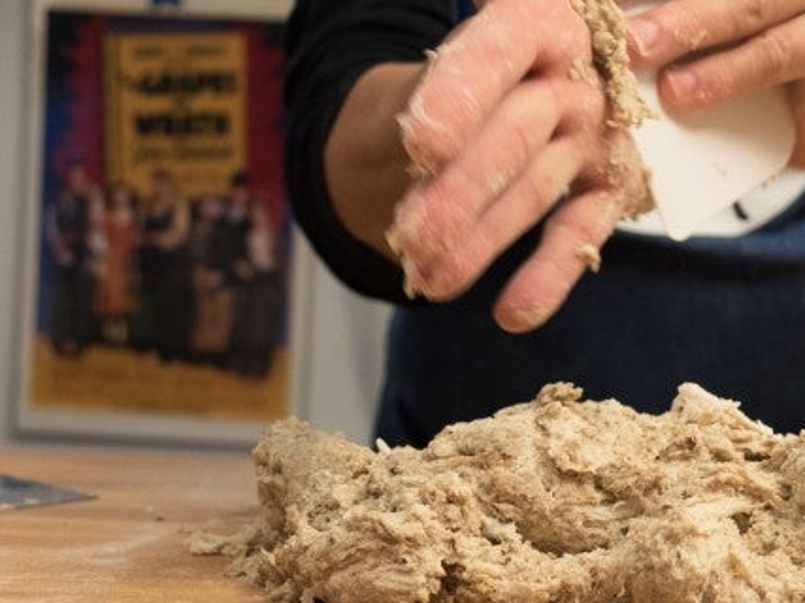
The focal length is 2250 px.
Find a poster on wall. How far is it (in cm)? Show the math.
Position in the image: (157, 227)
Edges: (153, 12), (164, 438)
Span in pixels = √((164 − 153)² + (438 − 12)²) = 426 px
True span ≈ 64.0 cm
Distance from the camera = focal length × true span / span in pixels = 2250 × 64.0 / 426 = 338.0 cm
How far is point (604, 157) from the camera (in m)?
1.58
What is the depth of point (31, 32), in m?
3.37
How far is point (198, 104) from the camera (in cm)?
338.6
